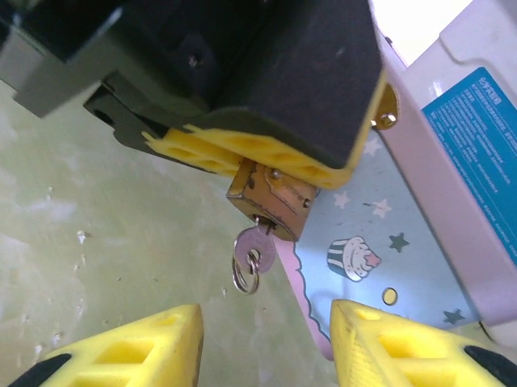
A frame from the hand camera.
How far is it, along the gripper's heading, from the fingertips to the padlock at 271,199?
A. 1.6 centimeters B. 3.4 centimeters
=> A. 1.6 centimeters
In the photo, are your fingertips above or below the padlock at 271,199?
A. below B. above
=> A. below
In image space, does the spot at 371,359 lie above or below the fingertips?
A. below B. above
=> A. below
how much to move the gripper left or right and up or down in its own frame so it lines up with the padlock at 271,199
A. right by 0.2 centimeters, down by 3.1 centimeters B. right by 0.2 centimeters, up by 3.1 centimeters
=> B. right by 0.2 centimeters, up by 3.1 centimeters
